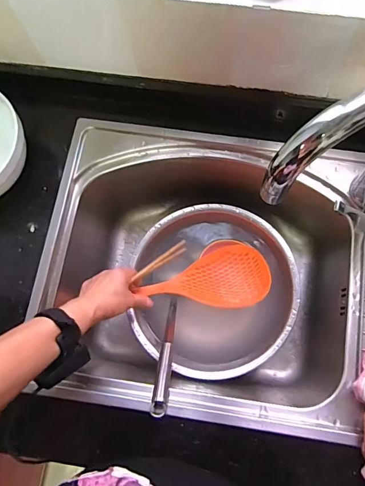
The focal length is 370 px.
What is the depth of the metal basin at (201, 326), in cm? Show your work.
Endpoints: (214, 203), (214, 380)
Physical size ≈ 34.0 cm
Apparent size = 380 - 203 = 177 px
Depth = focal length * physical size / apparent size = 370 * 34.0 / 177 = 71.1 cm
